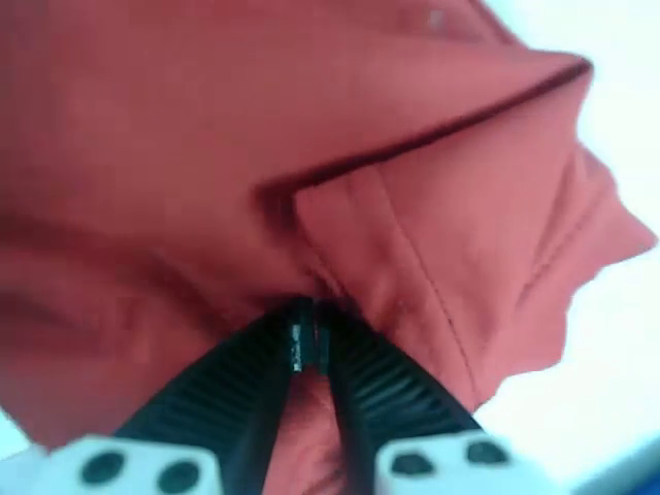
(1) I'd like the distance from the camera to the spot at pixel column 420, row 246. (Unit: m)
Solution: About 0.119 m from the camera.
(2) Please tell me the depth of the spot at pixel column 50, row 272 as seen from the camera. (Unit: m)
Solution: The depth is 0.121 m.
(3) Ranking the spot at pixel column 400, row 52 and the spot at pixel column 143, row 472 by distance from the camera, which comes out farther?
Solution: It would be the spot at pixel column 400, row 52.
